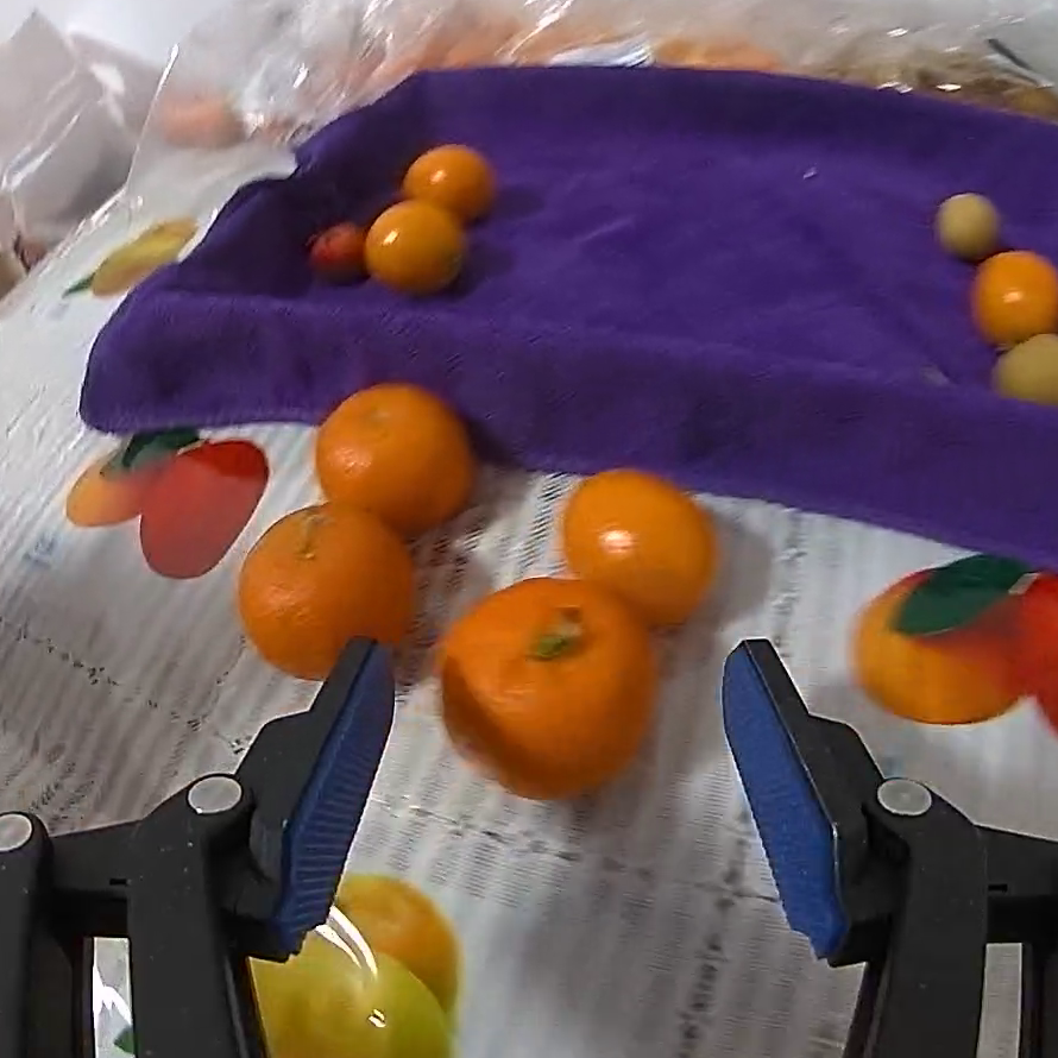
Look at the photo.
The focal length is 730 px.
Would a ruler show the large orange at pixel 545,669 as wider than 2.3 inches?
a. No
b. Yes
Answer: a
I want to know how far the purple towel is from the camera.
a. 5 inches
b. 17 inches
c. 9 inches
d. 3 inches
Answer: c
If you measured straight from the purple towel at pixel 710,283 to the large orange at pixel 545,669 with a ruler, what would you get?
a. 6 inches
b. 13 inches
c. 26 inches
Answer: a
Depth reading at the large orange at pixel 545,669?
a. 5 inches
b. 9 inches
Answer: a
